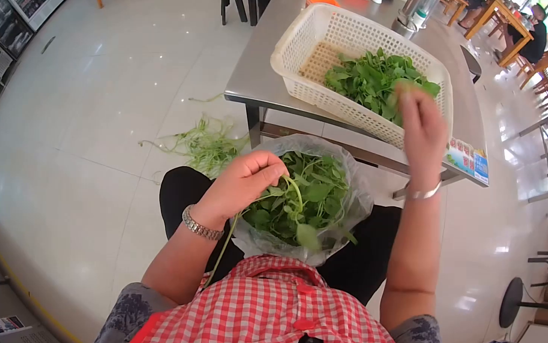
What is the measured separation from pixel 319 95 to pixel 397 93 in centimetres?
19.8

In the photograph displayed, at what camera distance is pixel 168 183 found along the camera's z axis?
500 mm

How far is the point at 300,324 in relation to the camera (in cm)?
21.3

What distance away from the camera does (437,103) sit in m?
0.428

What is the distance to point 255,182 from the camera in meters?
0.306

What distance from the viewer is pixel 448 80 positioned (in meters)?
0.410

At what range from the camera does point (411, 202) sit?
0.281 meters

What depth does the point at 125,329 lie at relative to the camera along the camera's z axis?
0.520 feet

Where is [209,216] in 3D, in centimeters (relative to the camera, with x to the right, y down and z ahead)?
(-8.7, 6.0, 30.0)

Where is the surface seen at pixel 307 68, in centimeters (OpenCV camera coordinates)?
(8.1, -25.1, 52.0)

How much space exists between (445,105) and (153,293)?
654 millimetres

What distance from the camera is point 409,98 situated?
23.7 cm

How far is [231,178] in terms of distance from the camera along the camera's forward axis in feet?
0.992

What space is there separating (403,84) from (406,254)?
0.234 meters

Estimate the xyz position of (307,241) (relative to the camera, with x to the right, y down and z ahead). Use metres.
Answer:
(0.055, 0.114, 0.362)
